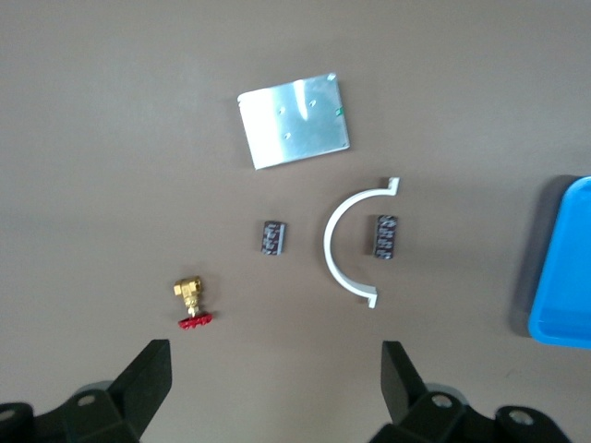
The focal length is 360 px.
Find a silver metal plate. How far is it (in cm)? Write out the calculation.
Position in the image: (294, 120)
Edges: (246, 131), (342, 110)
Size in pixels = √((342 - 246)² + (131 - 110)²) = 98 px
True size ≈ 13.1 cm
Depth = focal length × true size / size in pixels = 360 × 13.1 / 98 = 48.1 cm
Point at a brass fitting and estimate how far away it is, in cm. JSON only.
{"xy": [187, 288], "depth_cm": 54.4}
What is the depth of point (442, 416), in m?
0.098
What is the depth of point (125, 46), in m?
0.491
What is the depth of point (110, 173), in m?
0.529
